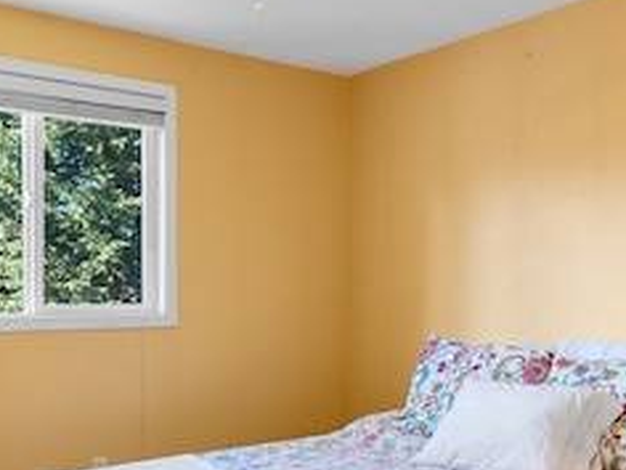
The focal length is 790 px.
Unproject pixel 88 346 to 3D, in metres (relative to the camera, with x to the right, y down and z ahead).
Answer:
(-1.00, 0.50, 3.43)

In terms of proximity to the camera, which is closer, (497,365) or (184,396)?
(497,365)

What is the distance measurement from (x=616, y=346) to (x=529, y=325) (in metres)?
0.48

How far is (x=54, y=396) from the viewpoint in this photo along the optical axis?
3316 millimetres

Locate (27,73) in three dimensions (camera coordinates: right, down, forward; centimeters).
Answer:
(-121, -67, 330)

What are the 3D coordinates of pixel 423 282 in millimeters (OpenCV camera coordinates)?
(540, 247, 3991)

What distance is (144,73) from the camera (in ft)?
12.0

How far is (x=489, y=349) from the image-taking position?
10.5ft

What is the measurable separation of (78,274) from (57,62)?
3.05ft

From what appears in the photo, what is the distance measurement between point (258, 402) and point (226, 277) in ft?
2.18

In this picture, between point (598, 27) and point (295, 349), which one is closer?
point (598, 27)

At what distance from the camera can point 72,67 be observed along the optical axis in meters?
3.44

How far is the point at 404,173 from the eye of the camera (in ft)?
13.6

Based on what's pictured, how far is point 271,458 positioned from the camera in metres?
2.75

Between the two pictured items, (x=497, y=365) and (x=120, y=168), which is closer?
(x=497, y=365)

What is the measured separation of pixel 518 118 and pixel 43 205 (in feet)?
6.97

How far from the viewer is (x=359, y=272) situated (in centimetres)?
435

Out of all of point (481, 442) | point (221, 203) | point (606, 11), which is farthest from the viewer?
point (221, 203)

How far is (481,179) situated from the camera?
12.2ft

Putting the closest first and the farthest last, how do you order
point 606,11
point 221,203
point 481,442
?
1. point 481,442
2. point 606,11
3. point 221,203

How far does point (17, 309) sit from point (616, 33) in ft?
8.87

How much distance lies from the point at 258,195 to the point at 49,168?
3.52ft

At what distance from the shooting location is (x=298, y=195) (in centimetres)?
421
